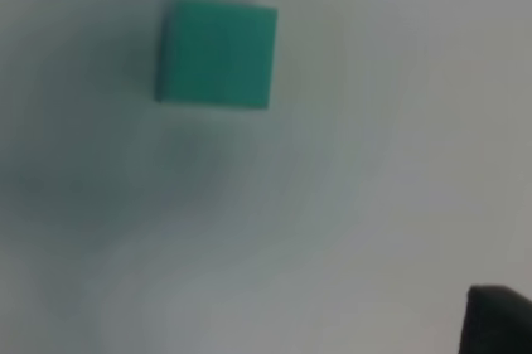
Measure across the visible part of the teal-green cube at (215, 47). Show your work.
Real size ≈ 4.2 cm
Endpoints: (210, 104), (220, 0)
Apparent size = sqrt((220 - 210)^2 + (104 - 0)^2) = 104 px
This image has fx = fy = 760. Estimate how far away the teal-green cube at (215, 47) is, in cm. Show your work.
Distance = focal length * real size / apparent size = 760 * 4.2 / 104 = 30.7 cm
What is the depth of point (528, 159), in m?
0.351
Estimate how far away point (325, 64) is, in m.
0.347
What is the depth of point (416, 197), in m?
0.346
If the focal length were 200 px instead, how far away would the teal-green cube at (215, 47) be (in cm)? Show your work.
Distance = focal length * real size / apparent size = 200 * 4.2 / 104 = 8.1 cm
